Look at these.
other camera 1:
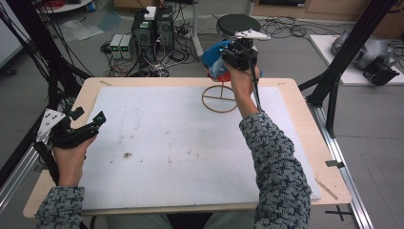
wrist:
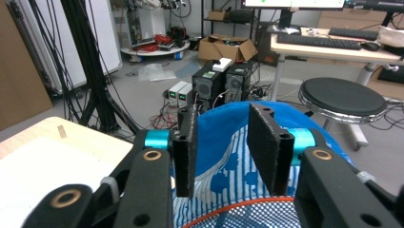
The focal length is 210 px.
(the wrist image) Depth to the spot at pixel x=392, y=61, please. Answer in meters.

1.00 m

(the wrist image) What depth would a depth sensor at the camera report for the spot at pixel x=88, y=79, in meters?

1.27 m

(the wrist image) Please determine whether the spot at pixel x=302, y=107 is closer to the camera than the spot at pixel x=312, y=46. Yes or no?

no

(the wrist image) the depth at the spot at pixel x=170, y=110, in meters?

1.79 m

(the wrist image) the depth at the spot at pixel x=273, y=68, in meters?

2.55 m

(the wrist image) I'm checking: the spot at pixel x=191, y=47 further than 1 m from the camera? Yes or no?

yes

